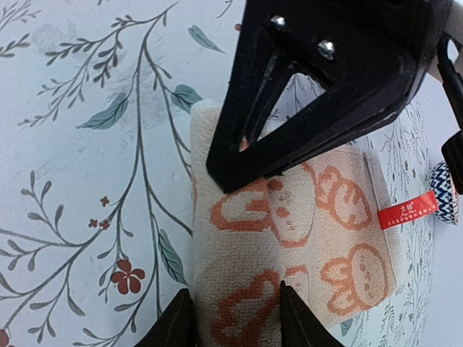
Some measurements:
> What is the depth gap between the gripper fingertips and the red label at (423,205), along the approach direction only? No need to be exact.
6 centimetres
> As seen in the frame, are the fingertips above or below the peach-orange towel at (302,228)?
Below
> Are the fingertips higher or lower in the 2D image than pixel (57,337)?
Higher
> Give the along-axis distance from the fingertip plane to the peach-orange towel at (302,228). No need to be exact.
3 centimetres
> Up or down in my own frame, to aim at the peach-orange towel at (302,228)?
Up
